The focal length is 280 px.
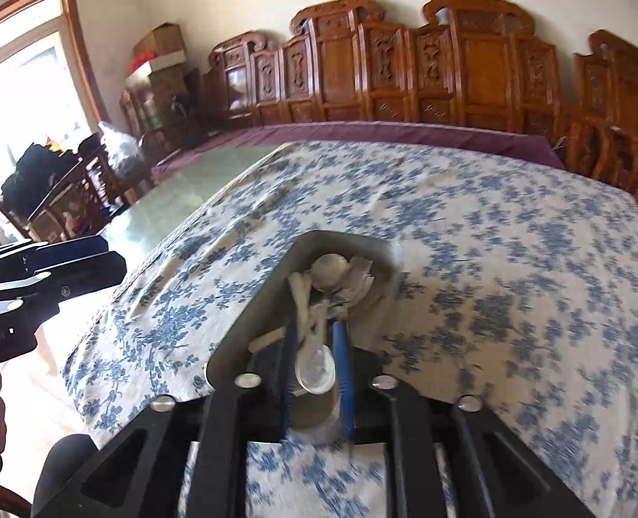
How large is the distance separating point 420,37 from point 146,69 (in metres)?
1.660

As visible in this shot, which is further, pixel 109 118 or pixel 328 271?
pixel 109 118

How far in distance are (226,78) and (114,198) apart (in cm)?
104.2

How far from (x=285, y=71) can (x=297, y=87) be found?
0.431 ft

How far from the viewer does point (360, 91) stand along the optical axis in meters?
1.161

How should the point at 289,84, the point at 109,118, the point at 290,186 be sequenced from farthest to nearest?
the point at 109,118, the point at 289,84, the point at 290,186

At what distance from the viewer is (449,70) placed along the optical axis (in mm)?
902

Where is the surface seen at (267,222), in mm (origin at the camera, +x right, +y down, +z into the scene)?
(-87, -62, 462)

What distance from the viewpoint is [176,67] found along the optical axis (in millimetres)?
1431

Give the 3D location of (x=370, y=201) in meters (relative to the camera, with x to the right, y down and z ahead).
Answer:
(0.087, -0.097, 0.452)

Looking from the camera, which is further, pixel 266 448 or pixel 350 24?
pixel 350 24

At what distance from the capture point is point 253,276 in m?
0.368

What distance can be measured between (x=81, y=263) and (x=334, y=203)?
0.405m

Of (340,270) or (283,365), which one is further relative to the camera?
(340,270)

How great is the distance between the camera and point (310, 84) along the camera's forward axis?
1259 mm

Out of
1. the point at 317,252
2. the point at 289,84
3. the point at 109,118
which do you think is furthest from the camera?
the point at 109,118

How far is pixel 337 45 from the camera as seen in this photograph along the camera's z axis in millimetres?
1083

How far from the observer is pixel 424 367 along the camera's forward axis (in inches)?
9.08

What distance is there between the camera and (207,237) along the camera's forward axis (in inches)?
18.40

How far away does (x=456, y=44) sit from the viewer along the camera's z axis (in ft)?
2.690

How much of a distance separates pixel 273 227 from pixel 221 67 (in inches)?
66.39

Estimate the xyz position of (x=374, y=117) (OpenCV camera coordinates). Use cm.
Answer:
(26.8, -68.0, 119.9)

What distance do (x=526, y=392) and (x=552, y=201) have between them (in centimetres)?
37.2
